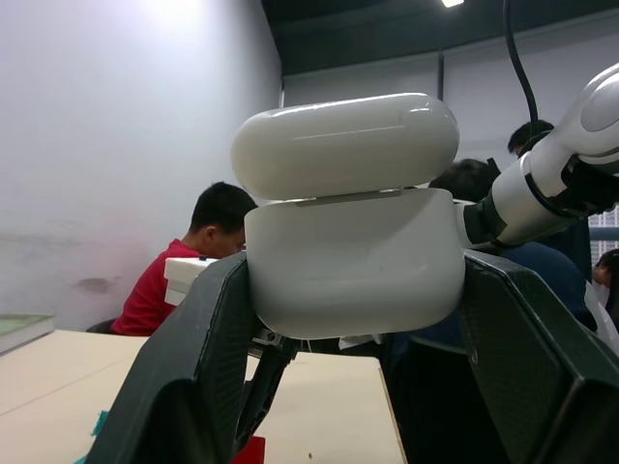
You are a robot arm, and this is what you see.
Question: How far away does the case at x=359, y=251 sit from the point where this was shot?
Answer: About 87 millimetres

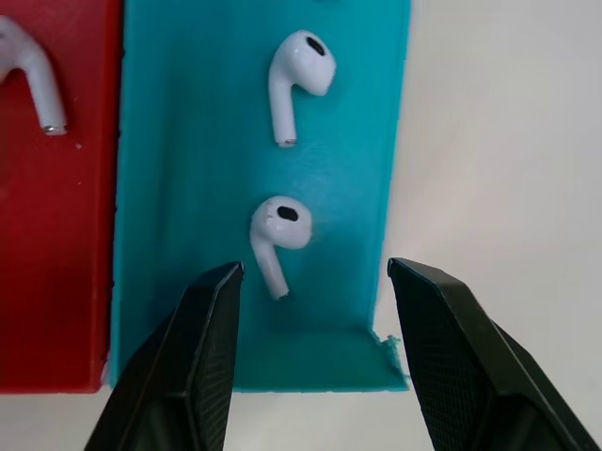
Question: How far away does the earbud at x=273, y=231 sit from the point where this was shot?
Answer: About 116 millimetres

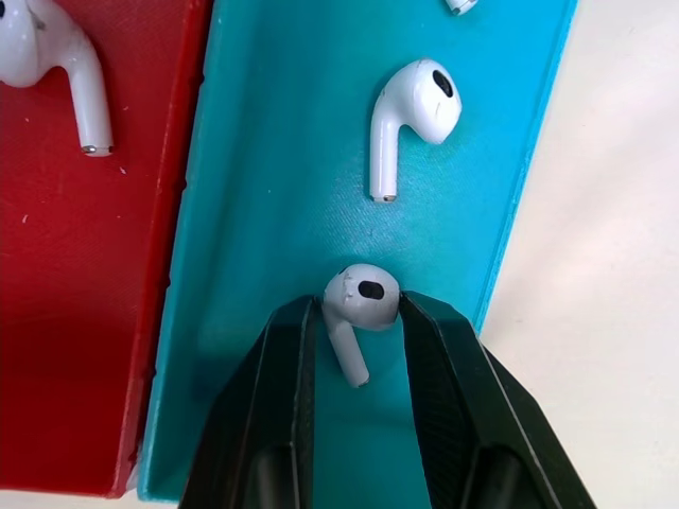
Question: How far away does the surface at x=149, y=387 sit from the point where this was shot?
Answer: About 83 millimetres

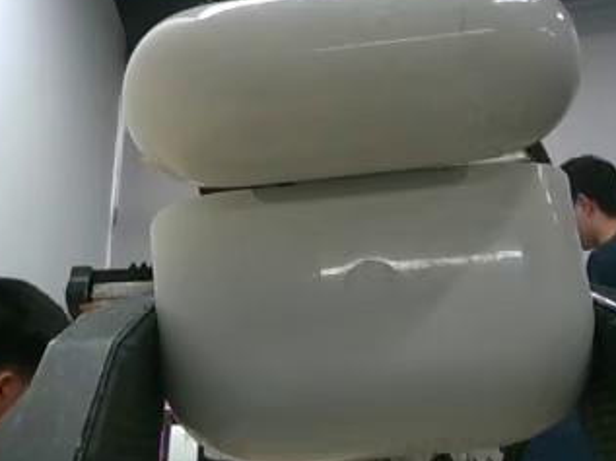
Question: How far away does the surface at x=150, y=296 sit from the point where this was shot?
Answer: About 100 millimetres

